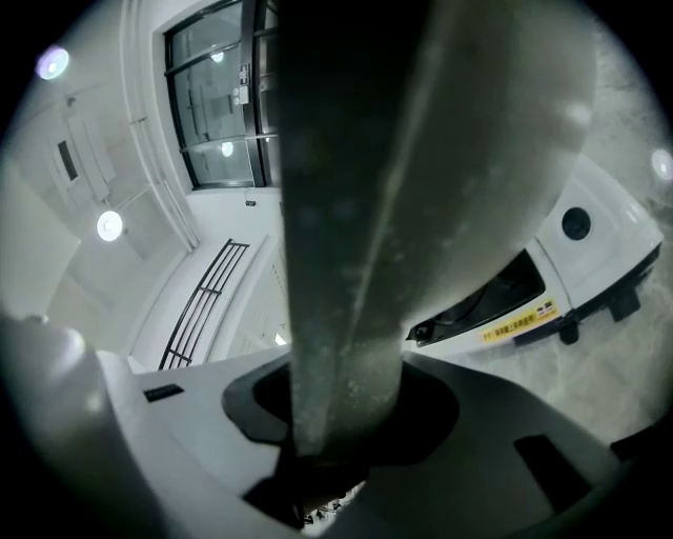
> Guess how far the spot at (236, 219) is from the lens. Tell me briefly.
282 cm.
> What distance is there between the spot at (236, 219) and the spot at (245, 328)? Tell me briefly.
Close to 214 cm.
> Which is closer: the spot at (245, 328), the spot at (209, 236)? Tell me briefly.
Should be the spot at (245, 328).
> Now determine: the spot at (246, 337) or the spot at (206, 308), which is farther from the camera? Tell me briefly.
I'd go with the spot at (246, 337).
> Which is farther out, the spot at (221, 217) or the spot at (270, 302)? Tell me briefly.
The spot at (270, 302), by depth.
